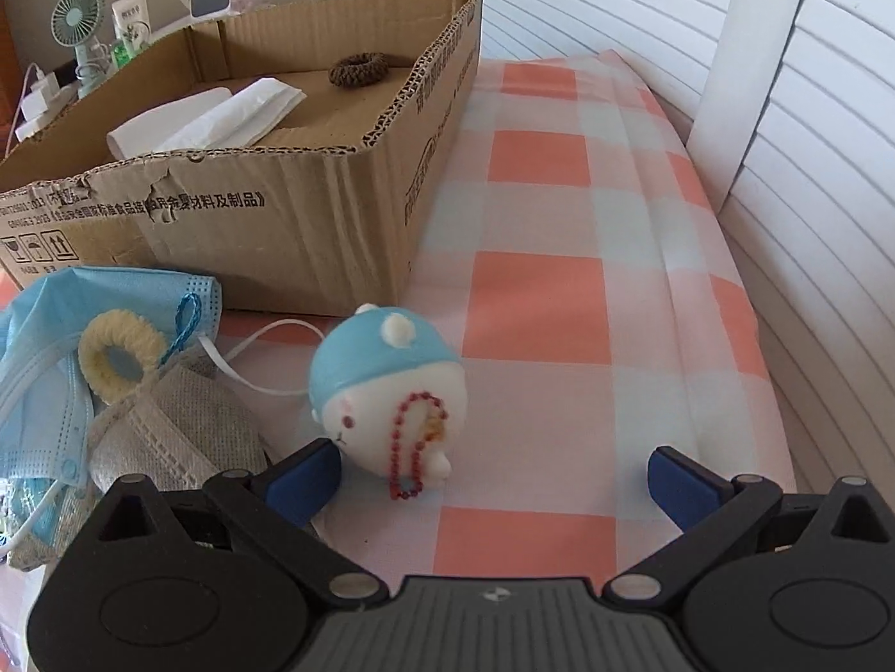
Query: If the yellow scrunchie were moved halfway toward the blue cap at (353,356), would it then be right of the blue cap at (353,356) in the camera's view?
Result: No.
Query: To get the yellow scrunchie more centred, should the arm rotate the camera a bit left?
Result: Yes.
